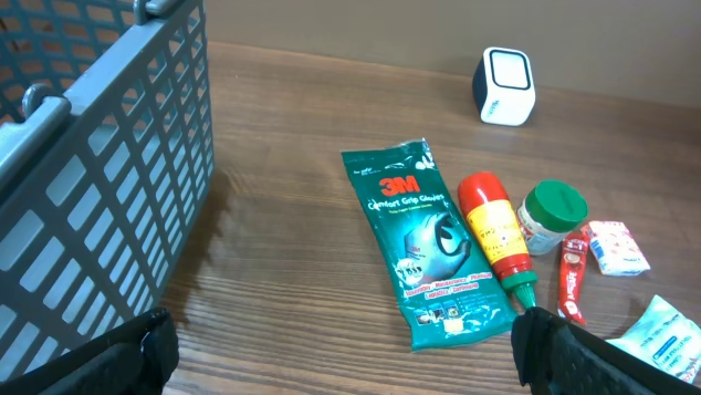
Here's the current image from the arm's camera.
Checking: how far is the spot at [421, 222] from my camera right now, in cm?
46.5 cm
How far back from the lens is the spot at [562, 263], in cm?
46.3 cm
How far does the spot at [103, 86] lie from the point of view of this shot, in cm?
19.0 cm
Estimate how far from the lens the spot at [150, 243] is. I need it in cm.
30.4 cm
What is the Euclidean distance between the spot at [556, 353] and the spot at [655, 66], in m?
0.901 m
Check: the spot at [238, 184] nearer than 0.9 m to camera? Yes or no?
yes
